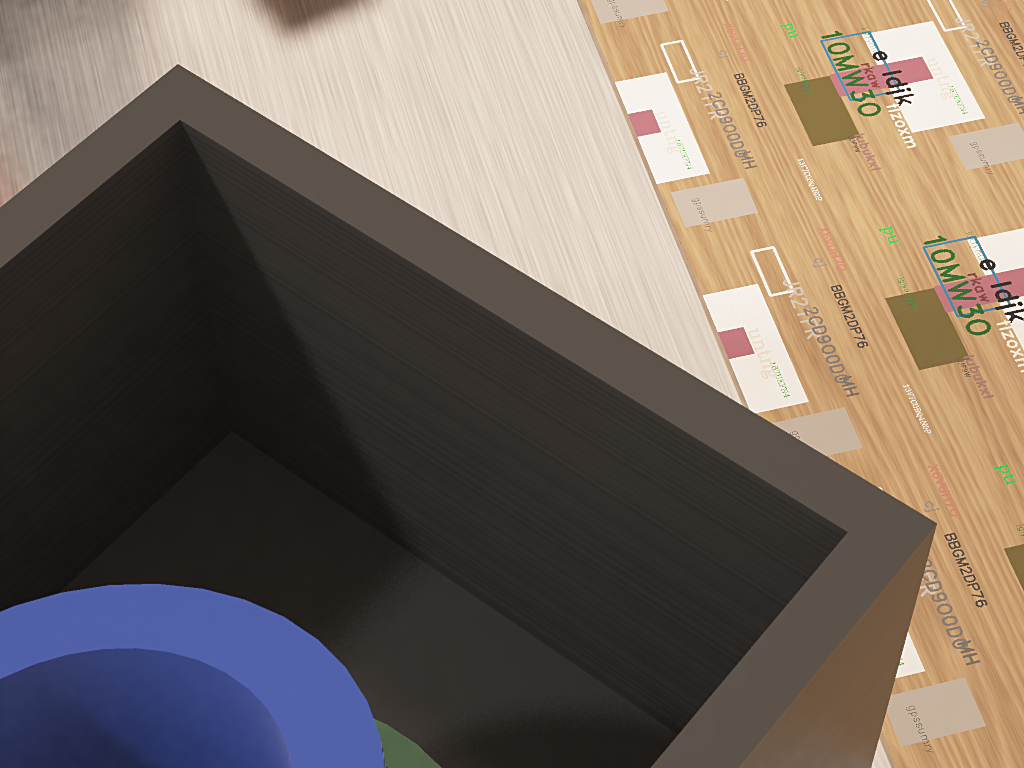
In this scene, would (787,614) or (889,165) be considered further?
(889,165)

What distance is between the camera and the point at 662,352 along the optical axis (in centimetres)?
61.3

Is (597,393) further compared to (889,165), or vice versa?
(889,165)

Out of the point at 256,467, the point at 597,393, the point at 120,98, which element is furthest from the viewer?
the point at 120,98

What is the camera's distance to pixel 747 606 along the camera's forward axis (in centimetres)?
47.8

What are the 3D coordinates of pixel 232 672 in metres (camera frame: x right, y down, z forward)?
(-0.053, 0.055, 0.433)

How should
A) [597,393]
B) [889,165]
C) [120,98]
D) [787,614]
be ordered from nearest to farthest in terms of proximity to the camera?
[787,614] < [597,393] < [120,98] < [889,165]

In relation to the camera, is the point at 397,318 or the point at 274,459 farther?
the point at 274,459

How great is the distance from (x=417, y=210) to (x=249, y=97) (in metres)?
0.202

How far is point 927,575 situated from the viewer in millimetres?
1606

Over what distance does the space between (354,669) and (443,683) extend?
22mm

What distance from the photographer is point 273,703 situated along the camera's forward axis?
42.6cm

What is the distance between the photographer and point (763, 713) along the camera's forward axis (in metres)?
0.411

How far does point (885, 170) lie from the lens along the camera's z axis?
6.039 feet

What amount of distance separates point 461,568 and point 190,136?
5.06 inches

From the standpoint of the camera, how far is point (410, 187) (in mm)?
650

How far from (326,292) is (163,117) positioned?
0.173 ft

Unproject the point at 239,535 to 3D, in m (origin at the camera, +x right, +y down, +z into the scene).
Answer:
(-0.069, 0.038, 0.574)

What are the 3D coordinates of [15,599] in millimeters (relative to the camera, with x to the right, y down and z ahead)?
(-120, 52, 548)

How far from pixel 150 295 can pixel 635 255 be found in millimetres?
161

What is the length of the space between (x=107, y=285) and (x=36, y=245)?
0.106 ft

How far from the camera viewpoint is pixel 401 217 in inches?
19.00

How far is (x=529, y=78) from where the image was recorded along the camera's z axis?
0.676 meters
